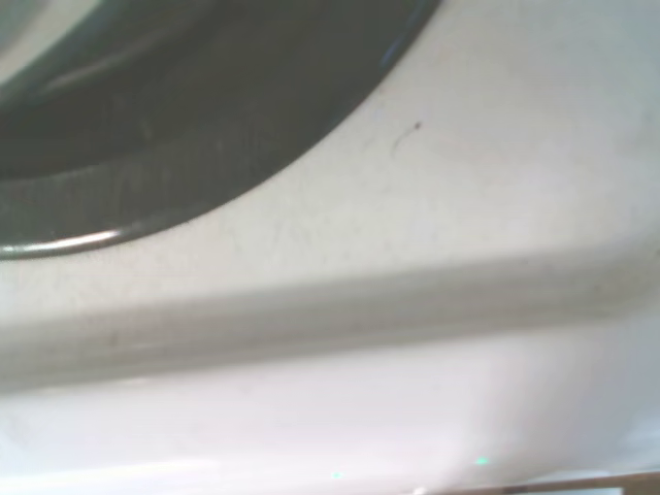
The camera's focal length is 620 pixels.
What distance is the spot at pixel (x=44, y=31) from the camera at?

0.108 m

Checking: how far is the spot at pixel (x=460, y=220) from my camera right now?

0.108 m

How far away from the viewer does the spot at pixel (x=270, y=240) sit?

0.111 m

Give the 3D distance separating the spot at pixel (x=171, y=192) and the spot at pixel (x=22, y=45).

0.036 m

How far back from the lens is the spot at pixel (x=171, y=192)?

0.110 m

